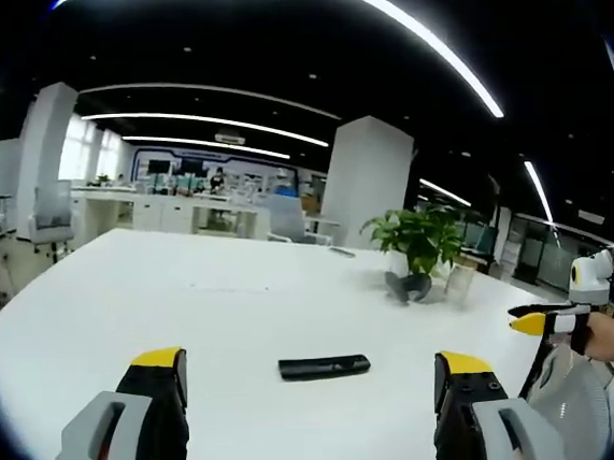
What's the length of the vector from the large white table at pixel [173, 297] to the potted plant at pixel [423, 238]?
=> 28.6 inches
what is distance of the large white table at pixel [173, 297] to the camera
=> 17.2 inches
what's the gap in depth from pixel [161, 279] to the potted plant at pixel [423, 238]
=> 6.6 inches
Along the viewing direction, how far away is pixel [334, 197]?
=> 127.0 inches
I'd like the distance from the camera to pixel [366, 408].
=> 9.3 inches
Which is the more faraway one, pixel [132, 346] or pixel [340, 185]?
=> pixel [340, 185]
